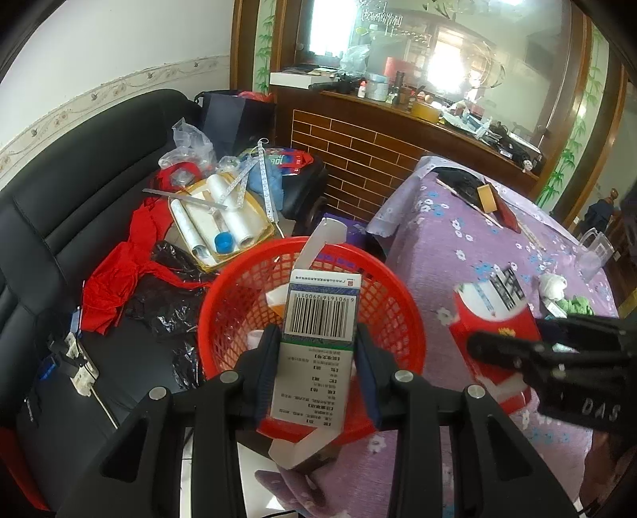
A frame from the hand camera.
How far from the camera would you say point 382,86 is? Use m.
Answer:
approximately 0.735 meters
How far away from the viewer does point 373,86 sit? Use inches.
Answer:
approximately 28.9 inches
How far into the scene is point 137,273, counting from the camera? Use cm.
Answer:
approximately 59.7 centimeters
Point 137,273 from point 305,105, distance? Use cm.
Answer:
approximately 90.0 centimeters
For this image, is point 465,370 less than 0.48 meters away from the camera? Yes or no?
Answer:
yes
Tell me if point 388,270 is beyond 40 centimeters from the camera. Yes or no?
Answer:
no
